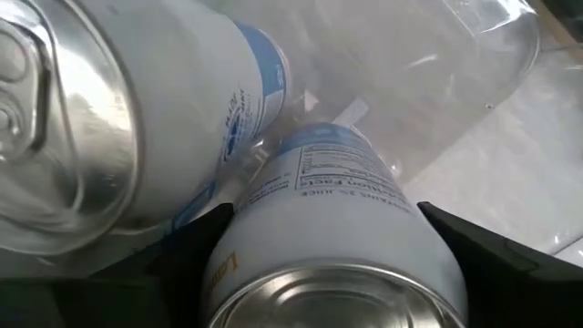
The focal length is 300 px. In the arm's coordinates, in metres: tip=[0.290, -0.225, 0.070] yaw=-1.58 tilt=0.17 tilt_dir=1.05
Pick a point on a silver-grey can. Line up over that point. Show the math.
Silver-grey can: at (332, 255)
Spot straight below the gripper: (323, 215)
Offset right in the picture ≈ 0.004 m
Offset up in the picture ≈ 0.016 m (measured parallel to the ground, though from here the point appears below the landing spot)
Picture right, in the arm's axes = (cos(yaw), sin(yaw)) = (cos(-1.58), sin(-1.58)) = (-0.009, -1.000)
Picture up, in the arm's axes = (-sin(yaw), cos(yaw)) = (1.000, -0.009)
Move = offset right × picture right + offset up × picture up = 0.004 × (-0.009, -1.000) + 0.016 × (1.000, -0.009) = (0.016, -0.004) m
Goal = tip + move = (0.290, -0.225) + (0.016, -0.004) = (0.306, -0.229) m
Length of the move = √(0.016² + (-0.004)²) = 0.016 m
Lined up already (within 0.02 m)? 0.016 < 0.02, so yes
